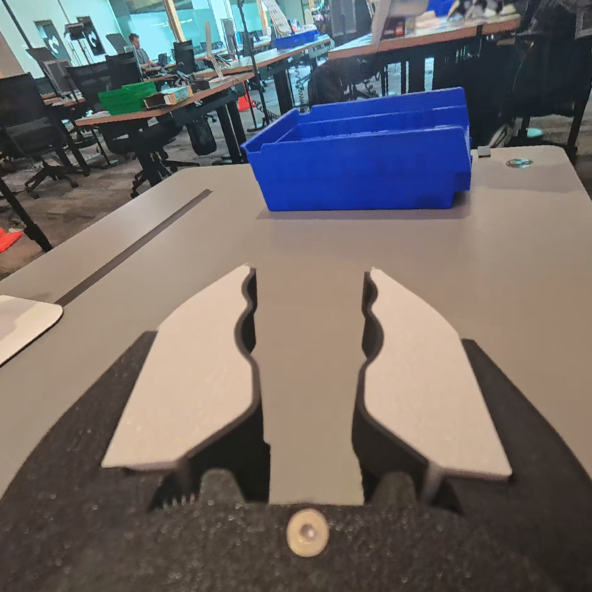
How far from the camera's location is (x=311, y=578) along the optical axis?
0.147 ft

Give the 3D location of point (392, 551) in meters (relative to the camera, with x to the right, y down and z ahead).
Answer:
(0.014, 0.035, 0.047)

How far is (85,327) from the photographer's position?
1.266 ft

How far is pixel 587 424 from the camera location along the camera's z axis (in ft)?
0.651

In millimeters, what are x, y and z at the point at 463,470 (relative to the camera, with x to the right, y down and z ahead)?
(31, 31, 60)

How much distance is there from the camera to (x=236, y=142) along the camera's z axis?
3.292 metres

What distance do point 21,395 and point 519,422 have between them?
39.2 centimetres

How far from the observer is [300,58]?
3.825 m

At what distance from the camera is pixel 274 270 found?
1.315ft

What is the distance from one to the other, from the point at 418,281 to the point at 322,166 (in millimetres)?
212

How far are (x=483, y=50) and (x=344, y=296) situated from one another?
5.958 feet

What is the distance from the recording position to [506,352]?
25.0 cm

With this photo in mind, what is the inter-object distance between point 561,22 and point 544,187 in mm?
1484

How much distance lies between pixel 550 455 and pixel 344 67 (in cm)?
192.5

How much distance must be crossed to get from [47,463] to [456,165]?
44.1 centimetres

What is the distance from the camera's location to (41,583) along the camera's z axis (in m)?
0.049

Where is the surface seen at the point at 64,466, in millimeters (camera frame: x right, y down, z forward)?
(-40, 30, 63)

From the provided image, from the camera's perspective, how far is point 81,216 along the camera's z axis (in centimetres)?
300.3
